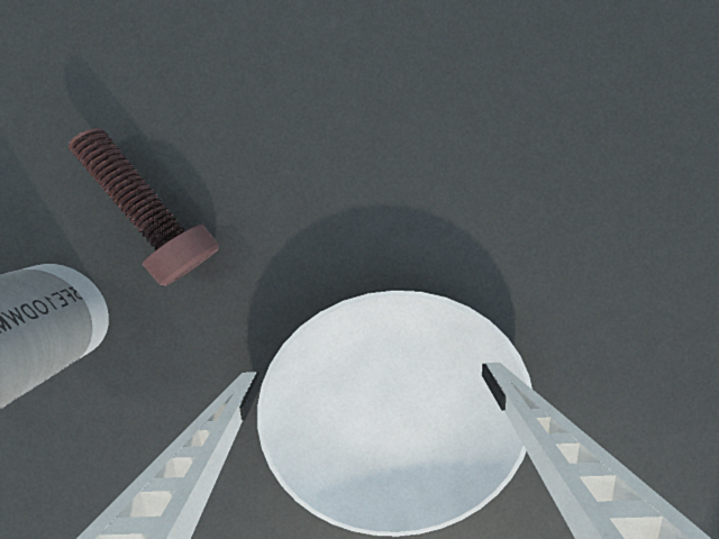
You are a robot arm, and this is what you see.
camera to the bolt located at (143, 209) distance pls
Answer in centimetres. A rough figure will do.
20 cm
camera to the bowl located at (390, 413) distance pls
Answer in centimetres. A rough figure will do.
25 cm
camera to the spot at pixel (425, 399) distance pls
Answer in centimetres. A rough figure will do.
25 cm
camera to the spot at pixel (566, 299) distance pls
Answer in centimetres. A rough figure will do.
24 cm
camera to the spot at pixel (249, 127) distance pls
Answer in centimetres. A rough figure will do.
21 cm
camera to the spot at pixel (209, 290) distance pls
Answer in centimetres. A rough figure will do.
24 cm
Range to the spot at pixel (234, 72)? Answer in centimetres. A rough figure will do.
21 cm
